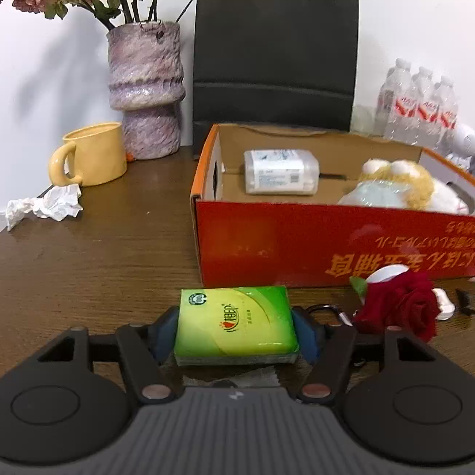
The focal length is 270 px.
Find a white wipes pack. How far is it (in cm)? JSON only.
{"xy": [281, 177], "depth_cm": 29.3}
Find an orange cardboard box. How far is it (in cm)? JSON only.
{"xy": [312, 241], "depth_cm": 16.4}
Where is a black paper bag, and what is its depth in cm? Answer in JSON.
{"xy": [275, 62], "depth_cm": 34.3}
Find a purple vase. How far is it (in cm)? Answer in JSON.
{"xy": [145, 88], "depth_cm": 35.3}
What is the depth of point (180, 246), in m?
0.237
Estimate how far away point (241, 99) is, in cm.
37.8
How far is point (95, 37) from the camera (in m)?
0.382
